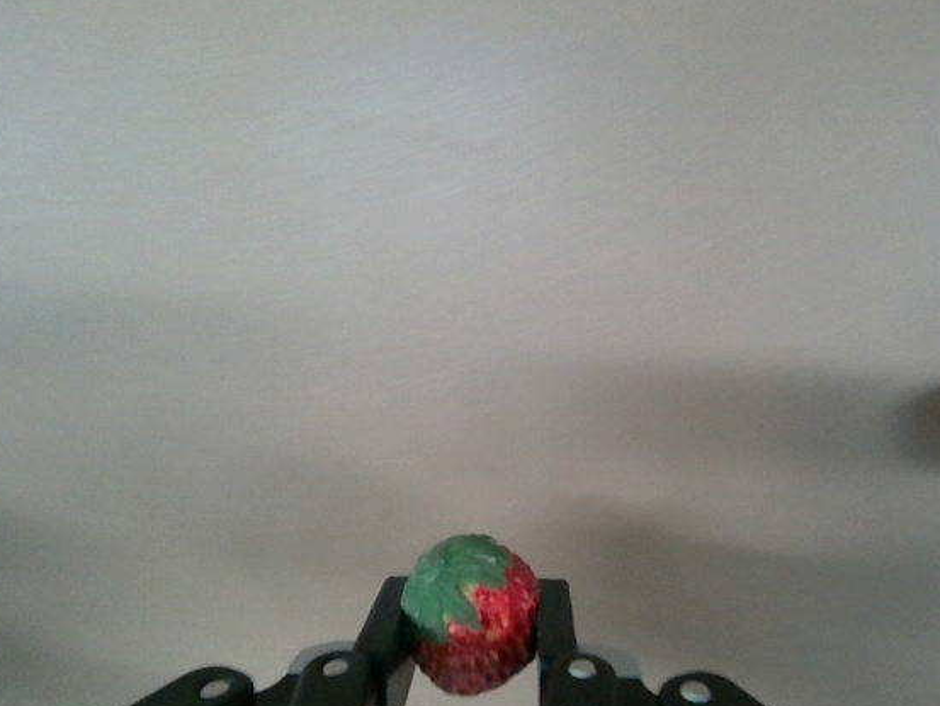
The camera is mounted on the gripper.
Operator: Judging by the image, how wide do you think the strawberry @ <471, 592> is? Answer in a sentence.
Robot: In reality, the strawberry @ <471, 592> is 1.1 in wide.
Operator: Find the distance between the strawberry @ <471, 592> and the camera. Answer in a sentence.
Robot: The distance between the lens and the strawberry @ <471, 592> is 5.4 in.
